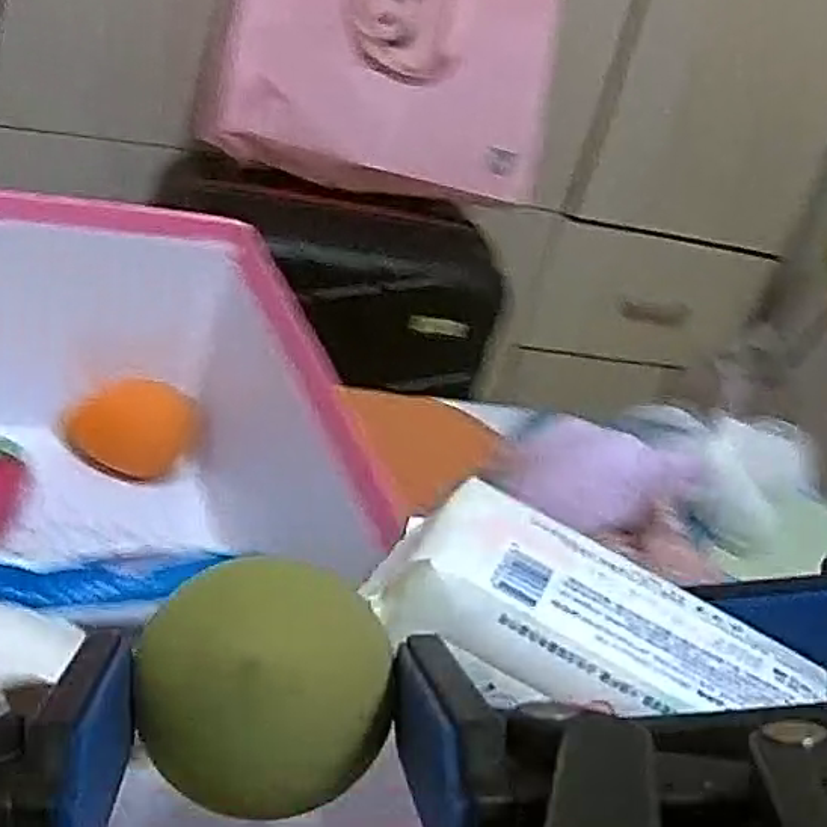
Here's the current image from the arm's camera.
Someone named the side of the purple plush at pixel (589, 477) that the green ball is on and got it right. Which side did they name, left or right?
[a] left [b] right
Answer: [a]
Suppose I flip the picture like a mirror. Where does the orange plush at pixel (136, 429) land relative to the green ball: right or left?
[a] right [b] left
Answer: [a]
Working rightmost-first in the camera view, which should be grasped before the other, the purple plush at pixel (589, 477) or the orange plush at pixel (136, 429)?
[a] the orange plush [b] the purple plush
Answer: [b]
